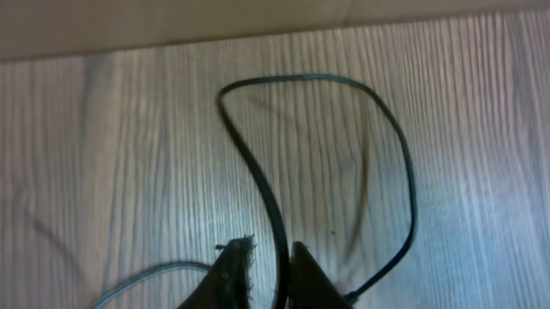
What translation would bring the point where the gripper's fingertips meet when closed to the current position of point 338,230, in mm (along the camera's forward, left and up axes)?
(133, -54, -29)

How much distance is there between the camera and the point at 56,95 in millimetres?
245

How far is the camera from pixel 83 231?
233 millimetres

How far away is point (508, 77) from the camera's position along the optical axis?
235 millimetres

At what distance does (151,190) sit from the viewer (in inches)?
9.25

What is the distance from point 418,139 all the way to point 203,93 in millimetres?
187

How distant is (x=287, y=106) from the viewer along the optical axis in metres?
0.238

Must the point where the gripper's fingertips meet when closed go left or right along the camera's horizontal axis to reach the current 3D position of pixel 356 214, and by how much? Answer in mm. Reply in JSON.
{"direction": "right", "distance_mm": 69}

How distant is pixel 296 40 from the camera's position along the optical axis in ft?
0.798

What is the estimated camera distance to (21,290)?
0.230m

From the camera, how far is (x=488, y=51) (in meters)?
0.238

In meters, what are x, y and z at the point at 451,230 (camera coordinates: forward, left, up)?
(0.225, -0.146, -0.063)

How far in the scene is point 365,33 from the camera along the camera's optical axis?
242 mm

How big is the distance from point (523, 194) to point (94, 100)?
37.2cm

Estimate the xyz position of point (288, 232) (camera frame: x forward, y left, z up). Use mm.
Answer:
(229, -13, -65)

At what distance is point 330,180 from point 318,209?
25mm

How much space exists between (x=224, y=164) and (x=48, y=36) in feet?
0.555

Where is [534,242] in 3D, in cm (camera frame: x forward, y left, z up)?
(22.3, -21.2, -7.2)

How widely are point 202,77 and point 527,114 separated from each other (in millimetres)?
277

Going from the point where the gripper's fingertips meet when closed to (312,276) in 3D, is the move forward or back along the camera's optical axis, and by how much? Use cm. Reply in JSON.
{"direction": "back", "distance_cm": 2.7}

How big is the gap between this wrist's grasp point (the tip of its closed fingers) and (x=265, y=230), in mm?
138

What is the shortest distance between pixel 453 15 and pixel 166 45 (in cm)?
25.3
